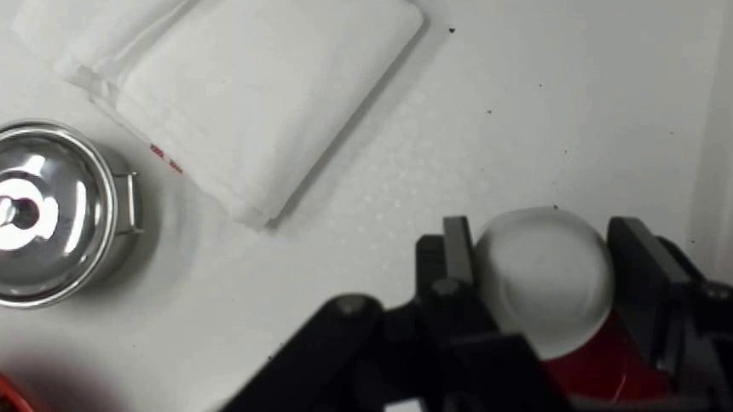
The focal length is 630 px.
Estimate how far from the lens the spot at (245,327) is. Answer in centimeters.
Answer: The depth is 35.1 cm.
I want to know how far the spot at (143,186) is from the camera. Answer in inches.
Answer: Somewhere near 14.5 in.
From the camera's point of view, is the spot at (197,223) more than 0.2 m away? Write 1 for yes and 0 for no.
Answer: 1
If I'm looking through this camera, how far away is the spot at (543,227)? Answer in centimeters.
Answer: The camera is 15.8 cm from the spot at (543,227).
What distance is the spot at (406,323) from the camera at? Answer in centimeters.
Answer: Its depth is about 12.6 cm.
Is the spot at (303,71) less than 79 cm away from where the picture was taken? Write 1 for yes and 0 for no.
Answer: 1
